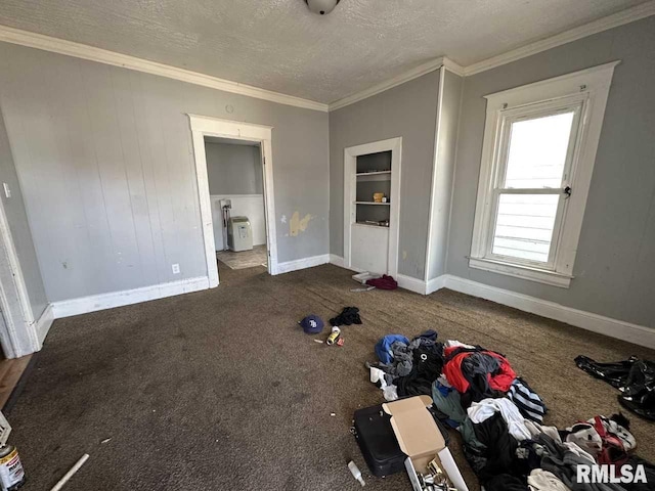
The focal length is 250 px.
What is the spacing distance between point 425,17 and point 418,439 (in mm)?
2943

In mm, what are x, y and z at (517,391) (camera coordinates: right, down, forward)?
(1142, 878, 1530)

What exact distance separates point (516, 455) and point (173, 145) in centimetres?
395

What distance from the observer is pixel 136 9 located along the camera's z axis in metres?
1.96

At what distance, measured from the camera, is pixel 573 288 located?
2.47 m

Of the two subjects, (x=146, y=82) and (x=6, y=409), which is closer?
(x=6, y=409)

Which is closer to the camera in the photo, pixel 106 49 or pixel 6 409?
pixel 6 409

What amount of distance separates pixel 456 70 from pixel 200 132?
3.13 m

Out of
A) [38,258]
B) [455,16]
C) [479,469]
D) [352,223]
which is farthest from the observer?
[352,223]

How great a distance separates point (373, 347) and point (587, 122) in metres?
2.75

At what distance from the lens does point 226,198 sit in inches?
227

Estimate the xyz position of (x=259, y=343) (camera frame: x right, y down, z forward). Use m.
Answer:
(-0.60, 0.87, 2.25)

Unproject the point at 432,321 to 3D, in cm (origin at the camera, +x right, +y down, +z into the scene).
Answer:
(106, 77, 257)

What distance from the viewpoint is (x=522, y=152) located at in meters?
2.69

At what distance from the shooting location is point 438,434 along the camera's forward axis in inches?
47.4

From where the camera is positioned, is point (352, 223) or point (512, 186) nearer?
point (512, 186)

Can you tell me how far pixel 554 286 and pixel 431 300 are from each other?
118cm

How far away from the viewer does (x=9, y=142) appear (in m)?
2.30

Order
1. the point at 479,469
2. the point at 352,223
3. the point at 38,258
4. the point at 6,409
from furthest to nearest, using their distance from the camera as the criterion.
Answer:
1. the point at 352,223
2. the point at 38,258
3. the point at 6,409
4. the point at 479,469

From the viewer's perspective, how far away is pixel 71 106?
2.51 meters

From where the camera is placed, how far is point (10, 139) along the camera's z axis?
231 cm

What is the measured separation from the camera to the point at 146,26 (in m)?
2.16

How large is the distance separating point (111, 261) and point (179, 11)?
253 cm
